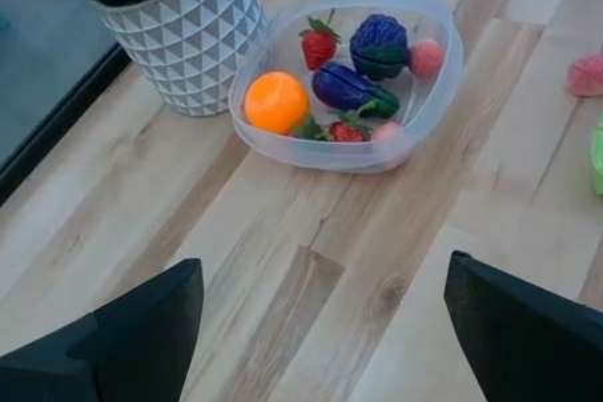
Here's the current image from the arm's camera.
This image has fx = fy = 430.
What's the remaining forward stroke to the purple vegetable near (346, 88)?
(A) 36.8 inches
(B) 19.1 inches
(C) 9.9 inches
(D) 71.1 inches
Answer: C
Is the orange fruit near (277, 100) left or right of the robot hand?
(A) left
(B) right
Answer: A
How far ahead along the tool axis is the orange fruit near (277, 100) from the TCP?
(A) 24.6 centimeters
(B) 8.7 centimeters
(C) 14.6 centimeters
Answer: A
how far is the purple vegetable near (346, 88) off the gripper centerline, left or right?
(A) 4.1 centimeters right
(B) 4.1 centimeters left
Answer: A
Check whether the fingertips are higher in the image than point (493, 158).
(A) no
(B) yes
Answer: A
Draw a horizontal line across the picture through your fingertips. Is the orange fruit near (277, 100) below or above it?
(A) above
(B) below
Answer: A
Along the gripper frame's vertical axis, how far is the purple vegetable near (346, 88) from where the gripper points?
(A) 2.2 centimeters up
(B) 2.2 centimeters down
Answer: A
